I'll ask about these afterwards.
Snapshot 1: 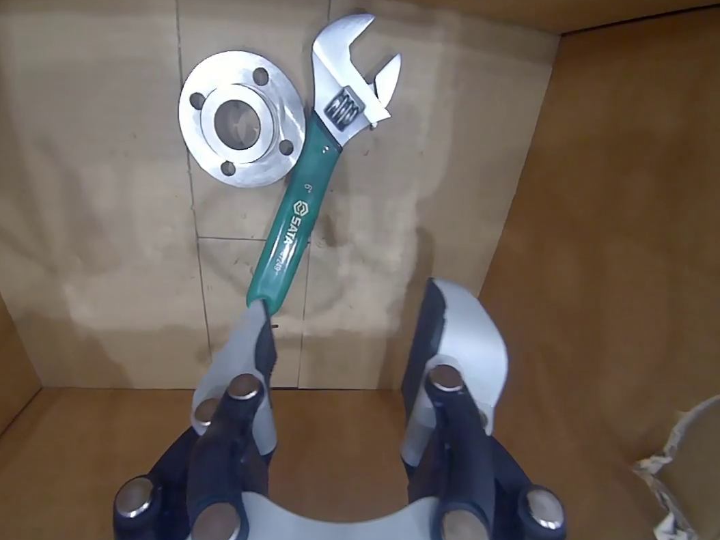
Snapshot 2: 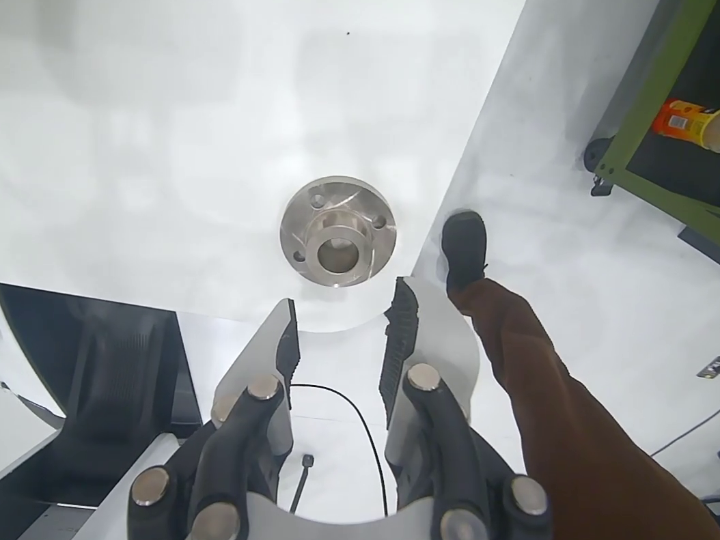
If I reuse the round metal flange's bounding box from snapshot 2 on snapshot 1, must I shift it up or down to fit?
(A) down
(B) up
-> B
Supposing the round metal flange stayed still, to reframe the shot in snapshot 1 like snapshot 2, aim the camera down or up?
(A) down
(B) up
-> B
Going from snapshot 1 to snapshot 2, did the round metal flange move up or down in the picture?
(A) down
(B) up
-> A
